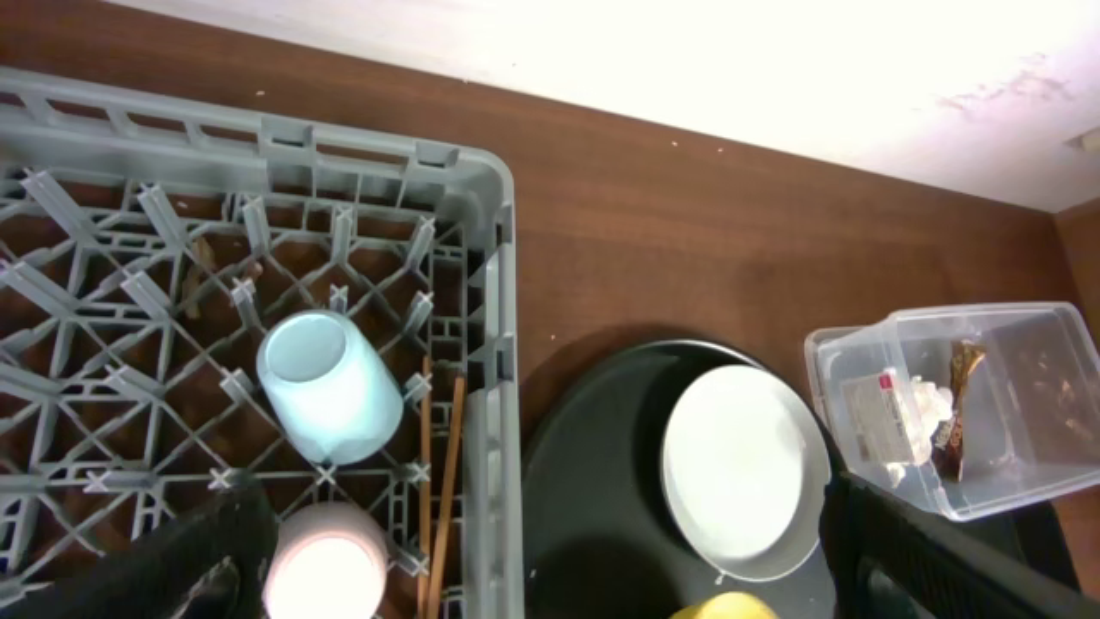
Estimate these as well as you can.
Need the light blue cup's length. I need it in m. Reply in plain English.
Probably 0.095 m.
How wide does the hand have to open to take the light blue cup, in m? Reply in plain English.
Roughly 0.063 m.
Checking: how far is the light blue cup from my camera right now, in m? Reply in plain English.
Looks like 0.300 m.
